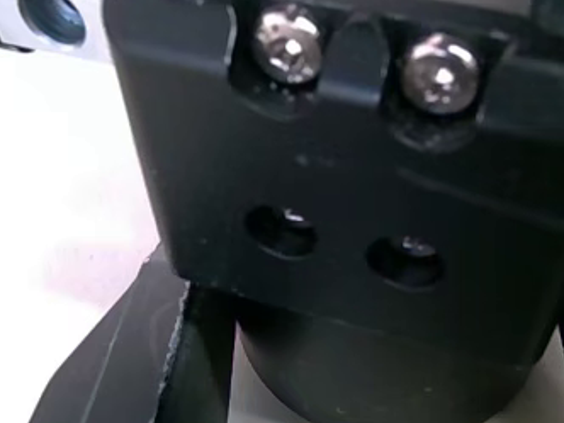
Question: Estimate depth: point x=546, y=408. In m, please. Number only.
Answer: 0.090

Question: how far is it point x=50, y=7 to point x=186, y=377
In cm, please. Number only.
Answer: 3.7

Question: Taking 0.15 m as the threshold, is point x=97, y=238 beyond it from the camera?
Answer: No

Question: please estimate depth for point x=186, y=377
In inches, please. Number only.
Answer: 2.6

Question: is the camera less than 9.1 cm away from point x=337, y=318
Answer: Yes

